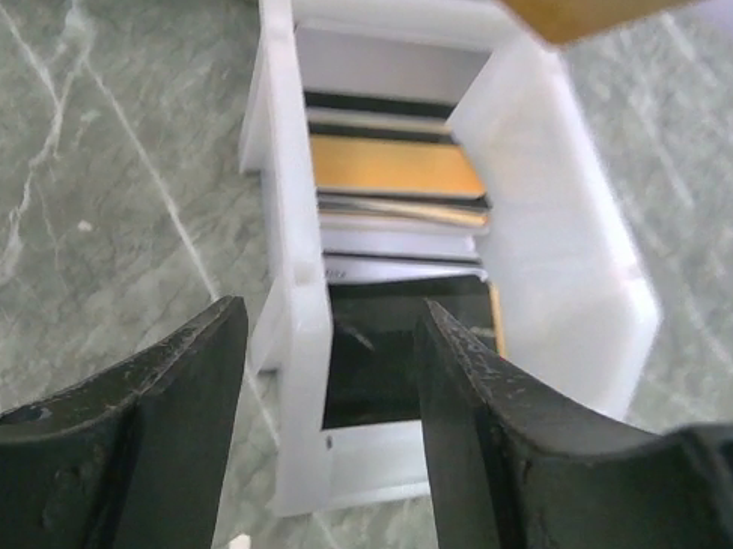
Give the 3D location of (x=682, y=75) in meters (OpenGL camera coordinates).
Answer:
(0.218, 0.137, -0.401)

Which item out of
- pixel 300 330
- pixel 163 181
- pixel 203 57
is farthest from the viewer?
pixel 203 57

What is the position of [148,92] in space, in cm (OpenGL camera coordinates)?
(-9.9, 8.3, -26.1)

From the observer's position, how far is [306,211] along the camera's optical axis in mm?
169

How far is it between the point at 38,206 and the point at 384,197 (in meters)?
0.137

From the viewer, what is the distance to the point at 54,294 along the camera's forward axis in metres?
0.212

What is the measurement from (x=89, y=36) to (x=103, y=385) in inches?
9.18

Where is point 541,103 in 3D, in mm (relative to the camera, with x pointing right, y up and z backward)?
(69, 68, -231)

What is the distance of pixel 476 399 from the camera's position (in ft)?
0.283

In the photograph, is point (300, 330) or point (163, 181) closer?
point (300, 330)

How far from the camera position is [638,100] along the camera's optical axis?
1.223 feet

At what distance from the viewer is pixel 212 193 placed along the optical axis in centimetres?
24.9

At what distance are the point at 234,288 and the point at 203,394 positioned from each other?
0.126m

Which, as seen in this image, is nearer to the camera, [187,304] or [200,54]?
[187,304]

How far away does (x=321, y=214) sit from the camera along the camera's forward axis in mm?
236

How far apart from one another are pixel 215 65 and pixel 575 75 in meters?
0.222

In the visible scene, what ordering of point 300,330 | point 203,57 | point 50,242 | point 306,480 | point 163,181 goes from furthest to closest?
1. point 203,57
2. point 163,181
3. point 50,242
4. point 306,480
5. point 300,330

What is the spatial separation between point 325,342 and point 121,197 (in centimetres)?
12.9

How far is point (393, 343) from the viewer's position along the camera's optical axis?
226mm

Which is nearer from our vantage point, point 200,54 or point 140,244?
point 140,244

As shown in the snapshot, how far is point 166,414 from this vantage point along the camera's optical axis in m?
0.091

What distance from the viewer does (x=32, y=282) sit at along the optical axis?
0.211m

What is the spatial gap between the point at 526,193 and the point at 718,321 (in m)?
0.149
